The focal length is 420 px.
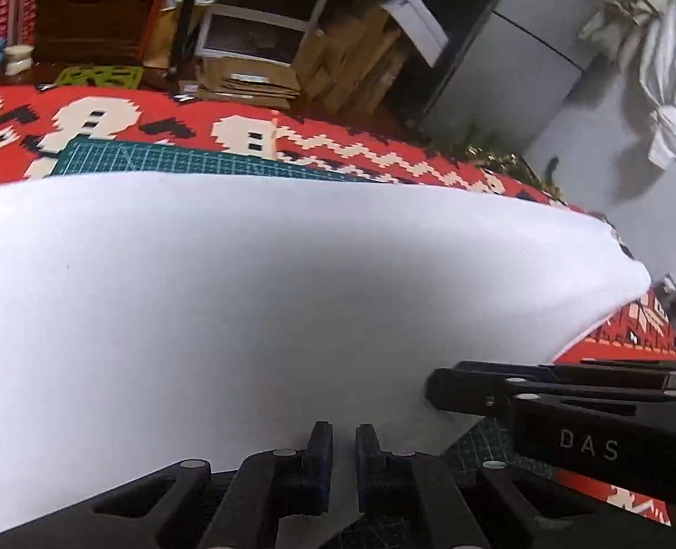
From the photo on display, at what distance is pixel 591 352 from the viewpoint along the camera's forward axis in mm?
284

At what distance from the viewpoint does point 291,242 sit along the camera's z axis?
0.221 meters

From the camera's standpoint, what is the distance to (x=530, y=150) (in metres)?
1.747

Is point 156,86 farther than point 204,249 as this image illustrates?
Yes

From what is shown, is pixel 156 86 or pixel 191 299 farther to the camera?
pixel 156 86

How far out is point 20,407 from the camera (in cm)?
12.2

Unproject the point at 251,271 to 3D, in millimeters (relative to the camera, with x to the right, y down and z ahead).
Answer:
(-42, -2, 202)

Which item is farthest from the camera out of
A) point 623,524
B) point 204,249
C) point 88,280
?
point 204,249

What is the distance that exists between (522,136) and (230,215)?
5.801 ft

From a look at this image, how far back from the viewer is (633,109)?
1.192m

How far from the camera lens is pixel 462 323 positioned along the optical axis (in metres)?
0.232

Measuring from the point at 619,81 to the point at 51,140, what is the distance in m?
1.778

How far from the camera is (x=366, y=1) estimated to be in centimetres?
134.1

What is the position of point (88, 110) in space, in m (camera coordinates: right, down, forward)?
(-0.188, -0.133, 0.262)

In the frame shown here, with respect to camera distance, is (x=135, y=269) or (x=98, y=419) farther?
(x=135, y=269)

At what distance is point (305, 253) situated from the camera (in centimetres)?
22.0

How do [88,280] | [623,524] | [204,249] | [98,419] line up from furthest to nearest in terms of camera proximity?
[204,249]
[88,280]
[98,419]
[623,524]

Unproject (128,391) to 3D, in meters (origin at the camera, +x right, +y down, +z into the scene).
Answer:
(-0.083, 0.044, 0.146)

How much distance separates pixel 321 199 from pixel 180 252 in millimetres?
94

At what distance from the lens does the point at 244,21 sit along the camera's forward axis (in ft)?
4.832

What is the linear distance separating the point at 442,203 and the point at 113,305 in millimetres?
228

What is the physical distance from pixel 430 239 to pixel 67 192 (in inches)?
8.60

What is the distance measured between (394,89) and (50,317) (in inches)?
68.77
